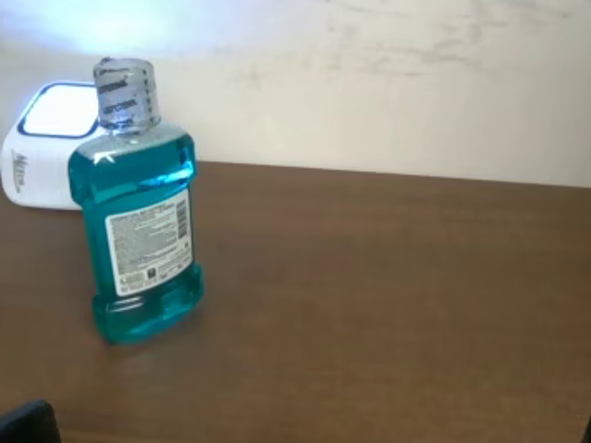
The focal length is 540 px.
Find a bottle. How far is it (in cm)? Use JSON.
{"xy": [132, 167], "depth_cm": 30.5}
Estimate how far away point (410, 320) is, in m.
0.395
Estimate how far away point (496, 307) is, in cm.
41.6
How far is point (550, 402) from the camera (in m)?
0.331
